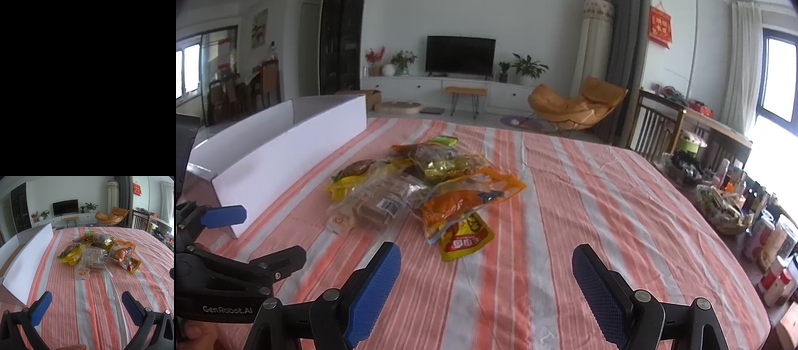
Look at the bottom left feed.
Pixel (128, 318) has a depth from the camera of 13.4 cm.
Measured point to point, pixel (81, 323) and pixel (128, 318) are 10.5 cm apart.
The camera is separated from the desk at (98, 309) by 15.9 cm.
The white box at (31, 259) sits 23.2 cm from the camera.
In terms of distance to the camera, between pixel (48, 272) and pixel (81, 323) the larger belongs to pixel (48, 272).
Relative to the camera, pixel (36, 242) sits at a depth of 26.8 cm.
